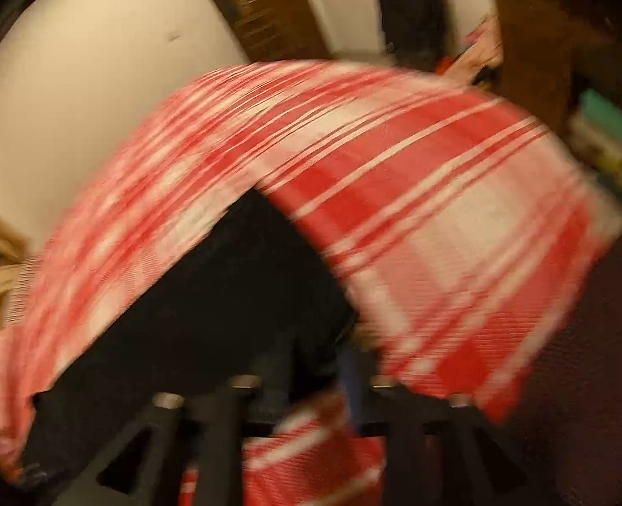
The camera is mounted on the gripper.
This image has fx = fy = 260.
Input: What depth does the camera see the surface at (374, 439) at? (Unit: centimetres)
Output: 10.6
Input: Work out how far the surface at (270, 146) is from the camera's viewpoint. (Unit: centimetres)
Output: 25.2
Input: Find the depth of the surface at (215, 415). (Unit: centimetres)
Output: 5.9
Input: Depth to the surface at (140, 217), please. (Unit: centimetres)
Output: 30.8
Input: Tell me the distance from the viewpoint to the surface at (385, 102). (Unit: centimetres)
Output: 22.6
Input: What is the true 3D distance from the surface at (404, 216) to the surface at (286, 310)? (Unit: centimetres)
Output: 9.2
Input: How distant is the surface at (385, 102) from the surface at (140, 217)? (Unit: centimetres)
Output: 34.6
